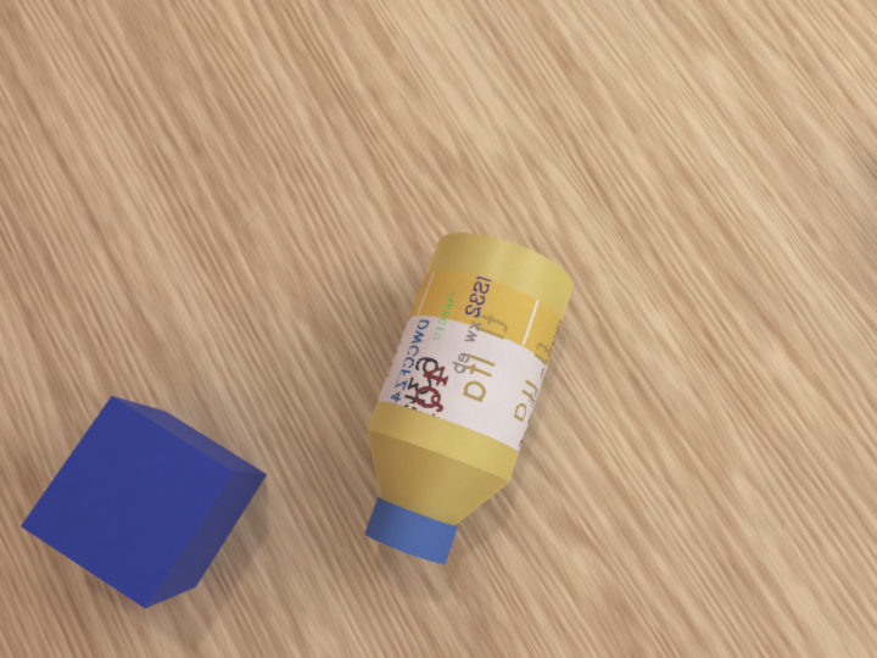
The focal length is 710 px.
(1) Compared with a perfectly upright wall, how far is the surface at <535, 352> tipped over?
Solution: 41°
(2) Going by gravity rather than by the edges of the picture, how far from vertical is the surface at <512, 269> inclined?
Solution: 84°
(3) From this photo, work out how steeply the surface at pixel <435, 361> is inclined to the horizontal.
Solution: 24°
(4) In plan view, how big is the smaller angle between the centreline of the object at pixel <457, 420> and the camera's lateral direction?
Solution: 70°
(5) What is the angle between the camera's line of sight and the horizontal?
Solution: 77°
